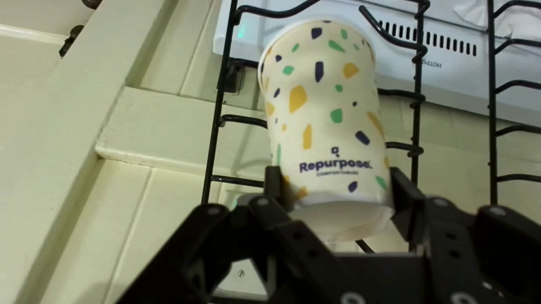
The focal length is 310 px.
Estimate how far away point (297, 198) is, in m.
0.143
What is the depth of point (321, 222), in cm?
15.4
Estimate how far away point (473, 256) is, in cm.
8.7
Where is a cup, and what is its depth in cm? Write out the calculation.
Location: (316, 75)
Opposite edges: (310, 18), (338, 241)
Size in pixels = √((338 − 310)² + (241 − 18)²) = 225 px
Real size ≈ 12.9 cm
Distance from the camera = focal length × real size ÷ size in pixels = 310 × 12.9 ÷ 225 = 17.8 cm
